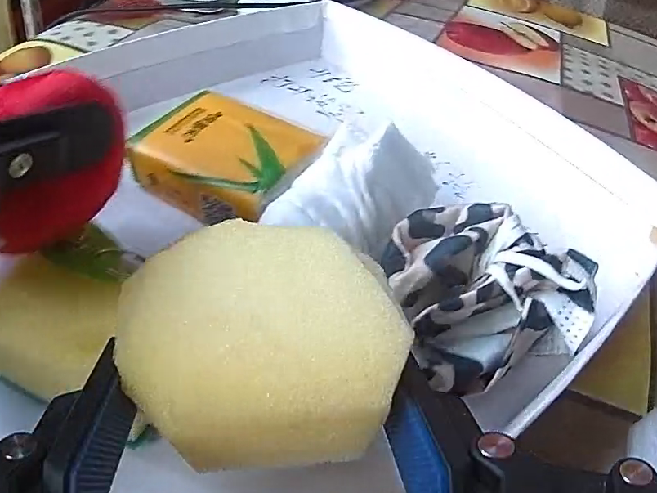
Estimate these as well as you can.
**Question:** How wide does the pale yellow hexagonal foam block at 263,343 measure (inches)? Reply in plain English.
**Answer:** Looks like 2.5 in.

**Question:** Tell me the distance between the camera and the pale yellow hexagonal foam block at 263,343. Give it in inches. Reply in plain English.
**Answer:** The pale yellow hexagonal foam block at 263,343 sits about 4.0 in away.

